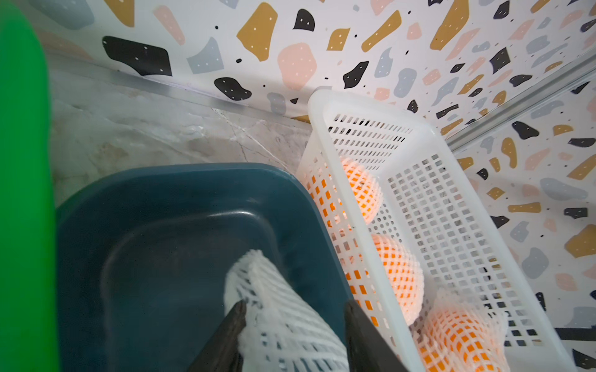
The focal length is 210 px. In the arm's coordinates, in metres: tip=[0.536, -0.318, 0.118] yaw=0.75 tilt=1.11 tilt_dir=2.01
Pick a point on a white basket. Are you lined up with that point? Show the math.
White basket: at (433, 214)
Going straight down, the gripper lands at: (233, 319)
Offset right in the image: about 0.252 m
Offset up in the image: about 0.124 m
Image right, in the arm's axes = (cos(yaw), sin(yaw)) = (cos(0.75), sin(0.75)) = (0.732, 0.682)
Image up, in the arm's axes = (-sin(yaw), cos(yaw)) = (-0.682, 0.732)
Move = offset right * image right + offset up * image up = 0.252 * (0.732, 0.682) + 0.124 * (-0.682, 0.732) = (0.100, 0.263) m
Target = tip + move = (0.536, -0.318) + (0.100, 0.263) = (0.636, -0.055) m
Length of the move = sqrt(0.100^2 + 0.263^2) = 0.281 m
Lined up (within 0.02 m)? 0.281 >= 0.02, so no
